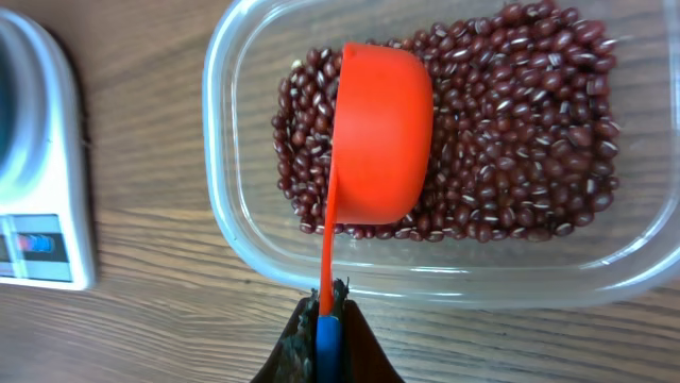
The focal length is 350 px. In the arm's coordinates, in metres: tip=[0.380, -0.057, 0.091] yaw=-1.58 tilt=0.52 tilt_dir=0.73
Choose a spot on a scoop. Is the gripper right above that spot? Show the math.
Scoop: at (384, 104)
Where the gripper would land: (403, 247)
Gap right in the image: about 0.009 m, after correcting for the viewing angle (in raw pixels, the point is left of the landing spot)
Gap up in the image: about 0.059 m
Image right, in the arm's axes = (cos(yaw), sin(yaw)) = (cos(-1.58), sin(-1.58)) = (-0.009, -1.000)
Image up, in the arm's axes = (-sin(yaw), cos(yaw)) = (1.000, -0.009)
Move = gap right * image right + gap up * image up = 0.009 * (-0.009, -1.000) + 0.059 * (1.000, -0.009) = (0.059, -0.010) m
New position = tip + move = (0.380, -0.057) + (0.059, -0.010) = (0.439, -0.067) m
Distance to move = sqrt(0.059^2 + (-0.010)^2) = 0.060 m
Lined up (within 0.02 m)? 0.060 >= 0.02, so no
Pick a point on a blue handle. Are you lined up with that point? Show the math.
Blue handle: at (329, 326)
Where the gripper would land: (403, 247)
Gap right in the image: about 0.007 m, after correcting for the viewing angle (in raw pixels, the point is left of the landing spot)
Gap up in the image: about 0.008 m, after correcting for the viewing angle (in raw pixels, the point is below the landing spot)
Image right, in the arm's axes = (cos(yaw), sin(yaw)) = (cos(-1.58), sin(-1.58)) = (-0.009, -1.000)
Image up, in the arm's axes = (-sin(yaw), cos(yaw)) = (1.000, -0.009)
Move = gap right * image right + gap up * image up = 0.007 * (-0.009, -1.000) + 0.008 * (1.000, -0.009) = (0.008, -0.007) m
New position = tip + move = (0.380, -0.057) + (0.008, -0.007) = (0.388, -0.064) m
Distance to move = sqrt(0.008^2 + (-0.007)^2) = 0.011 m
Lined up (within 0.02 m)? 0.011 < 0.02, so yes
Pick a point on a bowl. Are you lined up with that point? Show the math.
Bowl: at (596, 266)
Where the gripper would land: (403, 247)
Gap right in the image: about 0.087 m
Gap up in the image: about -0.001 m
Image right, in the arm's axes = (cos(yaw), sin(yaw)) = (cos(-1.58), sin(-1.58)) = (-0.009, -1.000)
Image up, in the arm's axes = (-sin(yaw), cos(yaw)) = (1.000, -0.009)
Move = gap right * image right + gap up * image up = 0.087 * (-0.009, -1.000) + (-0.001) * (1.000, -0.009) = (-0.002, -0.087) m
New position = tip + move = (0.380, -0.057) + (-0.002, -0.087) = (0.378, -0.144) m
Distance to move = sqrt((-0.002)^2 + (-0.087)^2) = 0.087 m
Lined up (within 0.02 m)? 0.087 >= 0.02, so no
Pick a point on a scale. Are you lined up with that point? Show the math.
Scale: at (46, 227)
Where the gripper would land: (403, 247)
Gap right in the image: about -0.272 m
Gap up in the image: about -0.005 m, after correcting for the viewing angle (in raw pixels, the point is above the landing spot)
Image right, in the arm's axes = (cos(yaw), sin(yaw)) = (cos(-1.58), sin(-1.58)) = (-0.009, -1.000)
Image up, in the arm's axes = (-sin(yaw), cos(yaw)) = (1.000, -0.009)
Move = gap right * image right + gap up * image up = -0.272 * (-0.009, -1.000) + (-0.005) * (1.000, -0.009) = (-0.003, 0.272) m
New position = tip + move = (0.380, -0.057) + (-0.003, 0.272) = (0.377, 0.215) m
Distance to move = sqrt((-0.003)^2 + 0.272^2) = 0.272 m
Lined up (within 0.02 m)? 0.272 >= 0.02, so no
